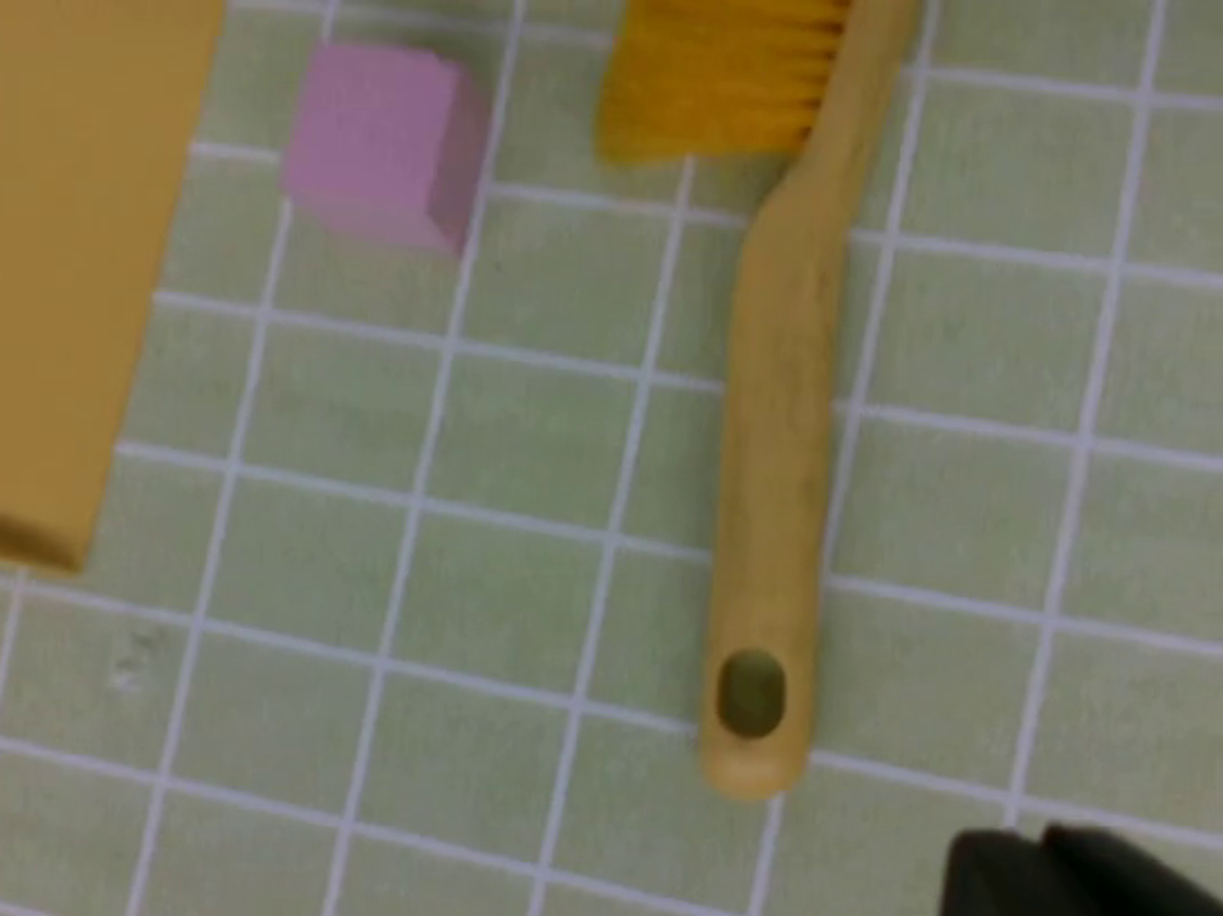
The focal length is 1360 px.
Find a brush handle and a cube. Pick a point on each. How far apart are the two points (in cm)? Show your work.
Brush handle: at (761, 645), depth: about 28.3 cm
Cube: at (393, 122), depth: about 29.4 cm
Gap across the image: about 13.6 cm
Depth gap = 29.4 - 28.3 = 1.1 cm
Total distance = sqrt(gap across the image^2 + depth gap^2) = sqrt(13.6^2 + 1.1^2) = 13.6 cm
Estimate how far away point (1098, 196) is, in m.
0.298
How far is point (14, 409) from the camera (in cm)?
34.3
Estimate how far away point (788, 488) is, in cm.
28.8
